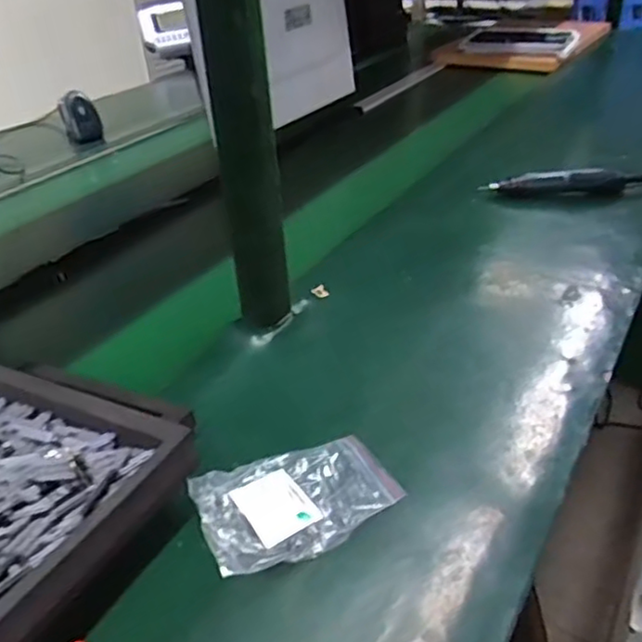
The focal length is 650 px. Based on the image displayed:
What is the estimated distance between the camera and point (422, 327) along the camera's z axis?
0.742 m

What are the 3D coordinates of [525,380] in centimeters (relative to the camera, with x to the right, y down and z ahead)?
(21.2, 6.2, 66.9)

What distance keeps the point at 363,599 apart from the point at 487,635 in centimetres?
8.8

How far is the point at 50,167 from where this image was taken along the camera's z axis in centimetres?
147.6

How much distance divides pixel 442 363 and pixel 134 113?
6.116 ft

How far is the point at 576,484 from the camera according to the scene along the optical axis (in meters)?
1.411

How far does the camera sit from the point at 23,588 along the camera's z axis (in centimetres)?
40.1

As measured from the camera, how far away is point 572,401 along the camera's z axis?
631mm

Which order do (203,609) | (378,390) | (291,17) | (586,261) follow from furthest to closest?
(291,17)
(586,261)
(378,390)
(203,609)

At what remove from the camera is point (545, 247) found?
0.960 metres

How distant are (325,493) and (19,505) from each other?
9.08 inches

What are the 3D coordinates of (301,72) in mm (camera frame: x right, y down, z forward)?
(-33, -417, 1095)

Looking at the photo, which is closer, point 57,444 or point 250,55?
point 57,444

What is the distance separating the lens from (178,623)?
0.445 m

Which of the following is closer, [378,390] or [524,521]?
[524,521]

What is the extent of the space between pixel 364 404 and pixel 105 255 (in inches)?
20.83

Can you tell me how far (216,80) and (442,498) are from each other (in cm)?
42.2

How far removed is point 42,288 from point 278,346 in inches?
17.02

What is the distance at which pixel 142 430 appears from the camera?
0.513m

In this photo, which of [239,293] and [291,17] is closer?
[239,293]

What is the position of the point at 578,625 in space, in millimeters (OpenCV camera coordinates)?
(485, 574, 1209)

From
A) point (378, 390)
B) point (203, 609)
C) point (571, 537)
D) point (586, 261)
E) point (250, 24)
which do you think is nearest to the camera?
point (203, 609)

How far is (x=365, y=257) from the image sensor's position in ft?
2.781
